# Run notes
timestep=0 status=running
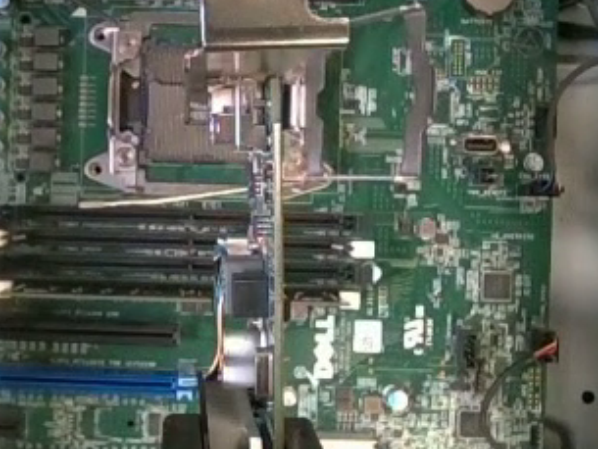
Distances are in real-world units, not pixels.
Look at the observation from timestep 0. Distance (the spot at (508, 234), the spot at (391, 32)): 3.8in
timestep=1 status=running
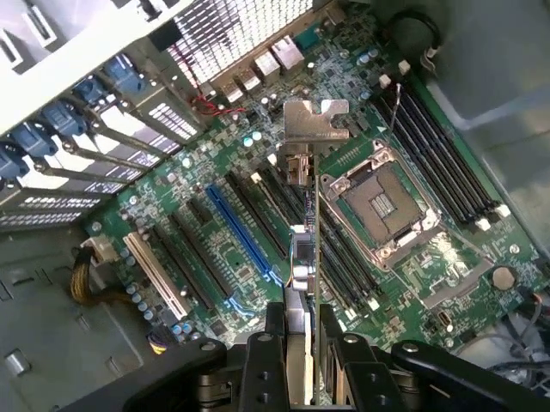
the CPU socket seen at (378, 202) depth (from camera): 11.6in
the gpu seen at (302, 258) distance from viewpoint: 5.8in
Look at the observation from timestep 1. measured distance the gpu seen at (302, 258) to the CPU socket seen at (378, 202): 6.7in
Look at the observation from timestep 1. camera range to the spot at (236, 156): 11.8in
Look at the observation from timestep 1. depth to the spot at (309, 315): 5.2in
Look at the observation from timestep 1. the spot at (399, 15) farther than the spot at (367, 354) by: 6.4in
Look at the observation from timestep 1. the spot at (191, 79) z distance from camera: 9.7in
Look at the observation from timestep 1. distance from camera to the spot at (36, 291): 8.8in
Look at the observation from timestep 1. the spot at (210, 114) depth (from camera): 11.3in
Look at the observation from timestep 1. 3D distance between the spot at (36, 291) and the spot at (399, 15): 13.0in
